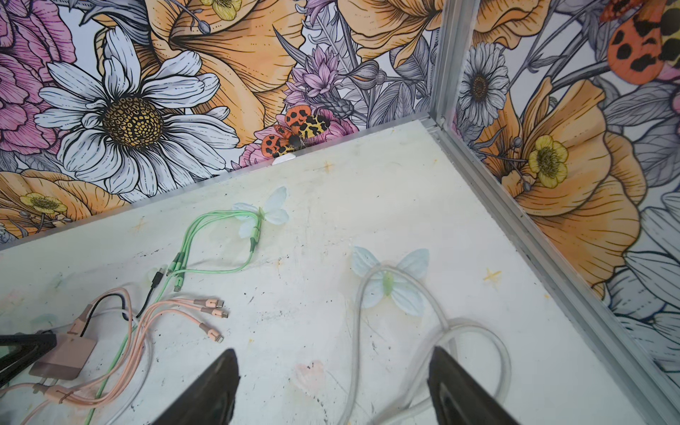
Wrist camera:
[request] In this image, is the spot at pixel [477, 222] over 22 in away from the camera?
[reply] No
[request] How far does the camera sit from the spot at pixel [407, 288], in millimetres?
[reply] ~299 mm
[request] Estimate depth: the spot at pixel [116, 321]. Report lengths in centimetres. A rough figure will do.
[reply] ~35 cm
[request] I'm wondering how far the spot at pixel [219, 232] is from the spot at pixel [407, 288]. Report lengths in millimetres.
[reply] ~316 mm
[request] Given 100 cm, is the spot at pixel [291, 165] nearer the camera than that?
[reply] Yes
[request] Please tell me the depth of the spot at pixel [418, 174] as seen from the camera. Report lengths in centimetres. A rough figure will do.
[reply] ~40 cm
